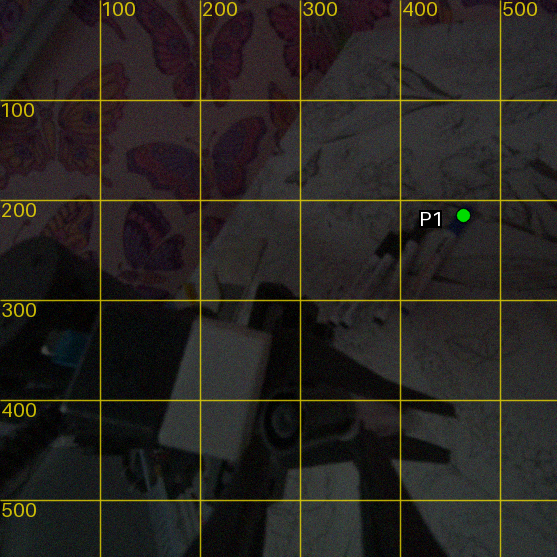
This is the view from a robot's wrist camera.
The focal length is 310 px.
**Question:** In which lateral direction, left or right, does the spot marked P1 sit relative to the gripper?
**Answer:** Right, that's it.

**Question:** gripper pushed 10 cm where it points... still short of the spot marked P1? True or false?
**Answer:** True

